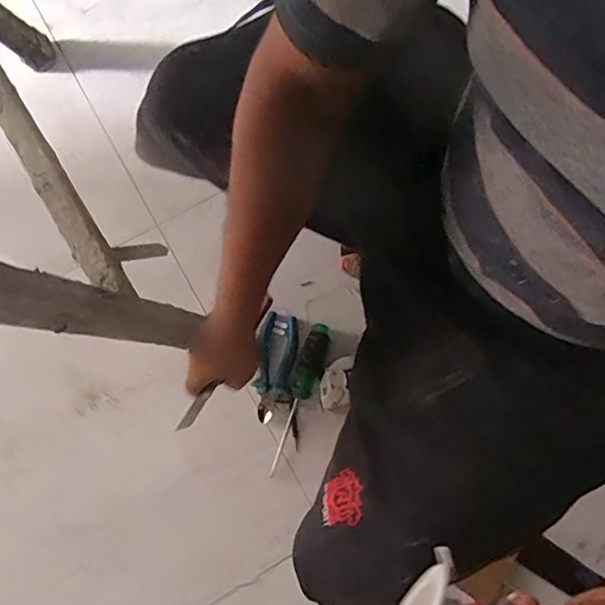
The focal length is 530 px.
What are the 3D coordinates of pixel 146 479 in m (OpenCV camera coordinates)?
(-0.218, 0.247, 0.731)

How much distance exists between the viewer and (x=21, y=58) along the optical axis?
80.0 centimetres

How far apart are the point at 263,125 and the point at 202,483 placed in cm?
51.4

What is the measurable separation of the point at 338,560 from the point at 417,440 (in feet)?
0.416

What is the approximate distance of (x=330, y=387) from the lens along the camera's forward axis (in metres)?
0.711

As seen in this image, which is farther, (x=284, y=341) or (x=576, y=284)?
(x=284, y=341)

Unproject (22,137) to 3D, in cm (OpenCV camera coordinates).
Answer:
(-30.3, -17.8, 56.6)

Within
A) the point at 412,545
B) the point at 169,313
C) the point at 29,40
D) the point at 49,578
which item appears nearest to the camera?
the point at 412,545

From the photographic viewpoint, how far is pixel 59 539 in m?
0.702

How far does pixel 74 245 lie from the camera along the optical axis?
1.762ft

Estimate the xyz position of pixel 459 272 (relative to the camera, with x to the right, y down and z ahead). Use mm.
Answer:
(145, -27, 502)

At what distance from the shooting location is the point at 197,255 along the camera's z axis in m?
0.810

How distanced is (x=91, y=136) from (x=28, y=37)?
0.515ft

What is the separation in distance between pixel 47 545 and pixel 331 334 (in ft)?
1.577

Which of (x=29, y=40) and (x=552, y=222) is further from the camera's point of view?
(x=29, y=40)

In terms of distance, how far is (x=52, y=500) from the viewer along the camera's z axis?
0.710 m

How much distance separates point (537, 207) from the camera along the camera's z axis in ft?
1.104

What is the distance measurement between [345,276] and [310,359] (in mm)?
136

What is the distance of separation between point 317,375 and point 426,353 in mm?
244

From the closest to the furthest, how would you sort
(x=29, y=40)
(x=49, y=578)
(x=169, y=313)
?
(x=169, y=313) < (x=49, y=578) < (x=29, y=40)

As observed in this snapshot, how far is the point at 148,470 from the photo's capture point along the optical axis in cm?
73.2

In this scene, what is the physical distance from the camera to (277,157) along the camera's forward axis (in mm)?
426

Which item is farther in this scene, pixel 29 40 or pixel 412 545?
pixel 29 40
